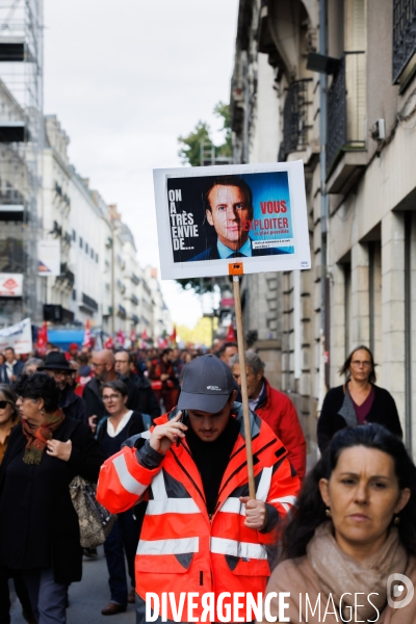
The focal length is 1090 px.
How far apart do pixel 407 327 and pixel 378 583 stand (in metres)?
8.45

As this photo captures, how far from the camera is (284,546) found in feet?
10.2

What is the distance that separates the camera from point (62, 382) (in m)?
9.62

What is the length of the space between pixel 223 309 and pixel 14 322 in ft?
90.3

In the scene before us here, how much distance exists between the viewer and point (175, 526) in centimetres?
408

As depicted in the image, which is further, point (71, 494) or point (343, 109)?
point (343, 109)

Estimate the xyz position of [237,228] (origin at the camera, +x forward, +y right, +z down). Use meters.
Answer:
(4.64, 0.13, -0.36)

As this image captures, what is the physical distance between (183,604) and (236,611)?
20cm

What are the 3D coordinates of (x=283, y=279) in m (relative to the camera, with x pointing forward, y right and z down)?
(25.47, 1.76, -0.76)

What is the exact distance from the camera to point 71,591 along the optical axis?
28.8 ft

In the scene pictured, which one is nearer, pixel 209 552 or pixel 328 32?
pixel 209 552

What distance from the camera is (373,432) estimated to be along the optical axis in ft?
9.92

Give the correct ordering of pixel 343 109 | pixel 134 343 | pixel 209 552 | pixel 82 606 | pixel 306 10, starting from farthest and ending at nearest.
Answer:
1. pixel 134 343
2. pixel 306 10
3. pixel 343 109
4. pixel 82 606
5. pixel 209 552

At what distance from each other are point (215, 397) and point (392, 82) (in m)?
6.99

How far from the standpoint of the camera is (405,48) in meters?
9.79

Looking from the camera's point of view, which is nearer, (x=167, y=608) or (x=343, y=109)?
(x=167, y=608)

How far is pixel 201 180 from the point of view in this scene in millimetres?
4621

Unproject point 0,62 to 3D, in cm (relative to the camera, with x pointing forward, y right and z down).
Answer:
(4009, -761, -914)

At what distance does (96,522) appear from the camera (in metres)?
6.38

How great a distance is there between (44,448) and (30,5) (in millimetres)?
35682

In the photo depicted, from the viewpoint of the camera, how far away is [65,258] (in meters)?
78.1

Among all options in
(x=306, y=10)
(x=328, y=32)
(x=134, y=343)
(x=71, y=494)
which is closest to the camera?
(x=71, y=494)

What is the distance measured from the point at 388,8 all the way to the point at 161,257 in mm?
7955
